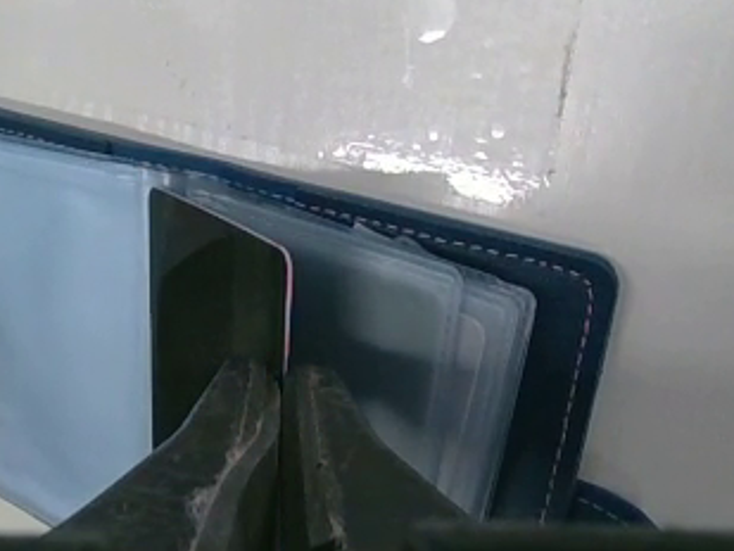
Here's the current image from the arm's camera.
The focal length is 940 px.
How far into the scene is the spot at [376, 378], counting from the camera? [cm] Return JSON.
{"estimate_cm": 16.3}
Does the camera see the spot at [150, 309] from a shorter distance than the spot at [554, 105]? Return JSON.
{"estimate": false}
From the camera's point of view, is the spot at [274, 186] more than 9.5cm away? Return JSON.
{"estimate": true}
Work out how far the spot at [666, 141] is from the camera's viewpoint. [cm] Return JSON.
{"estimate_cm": 14.2}
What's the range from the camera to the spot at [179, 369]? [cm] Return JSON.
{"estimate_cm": 17.2}
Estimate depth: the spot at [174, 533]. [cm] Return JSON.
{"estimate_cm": 7.8}
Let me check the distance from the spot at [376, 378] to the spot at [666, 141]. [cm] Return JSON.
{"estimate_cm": 6.1}
